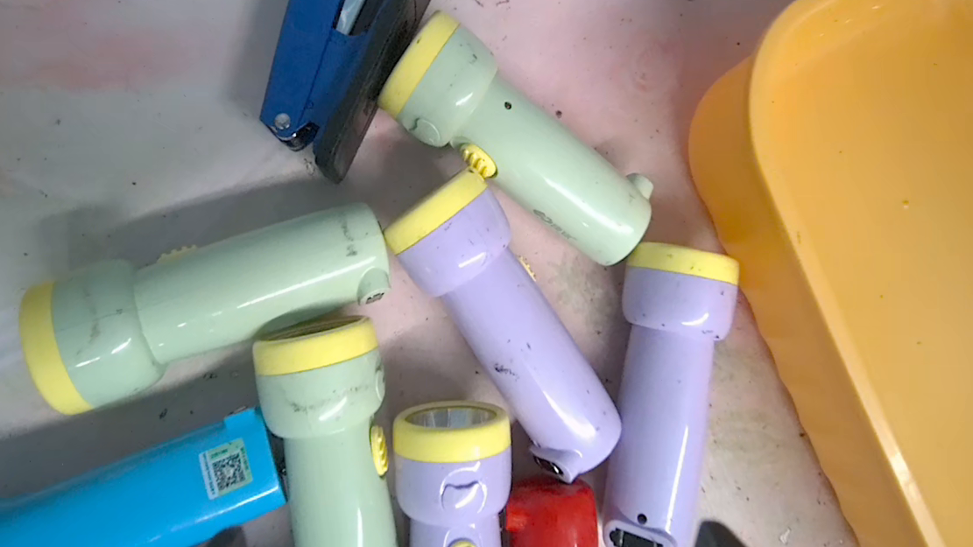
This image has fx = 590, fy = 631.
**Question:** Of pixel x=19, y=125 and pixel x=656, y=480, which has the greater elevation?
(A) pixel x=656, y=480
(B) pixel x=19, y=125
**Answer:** A

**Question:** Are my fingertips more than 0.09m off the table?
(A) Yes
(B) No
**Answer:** A

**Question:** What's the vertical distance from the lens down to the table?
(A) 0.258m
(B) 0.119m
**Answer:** A

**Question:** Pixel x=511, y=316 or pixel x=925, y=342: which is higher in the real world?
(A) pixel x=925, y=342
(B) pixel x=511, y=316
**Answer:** B

